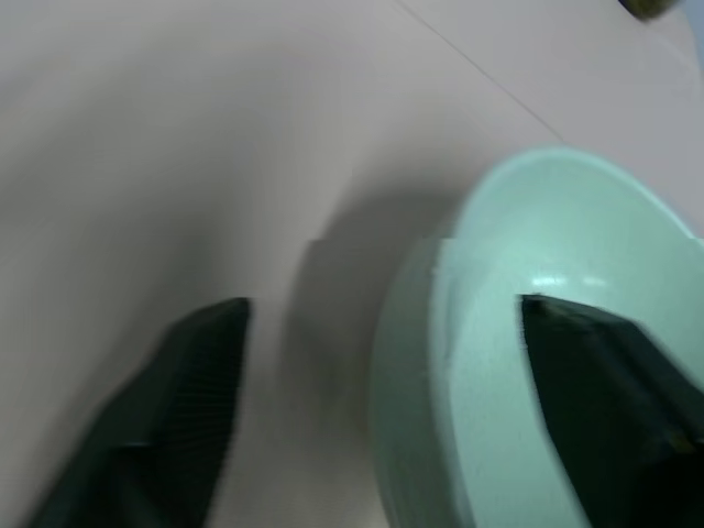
the spot at pixel (331, 141) rearward offset from the spot at pixel (429, 429) = 8.1 cm
camera-nearest of the spot at pixel (474, 66) and the spot at pixel (356, 191) = the spot at pixel (356, 191)
the spot at pixel (613, 295) depth (from camera) = 17.4 cm
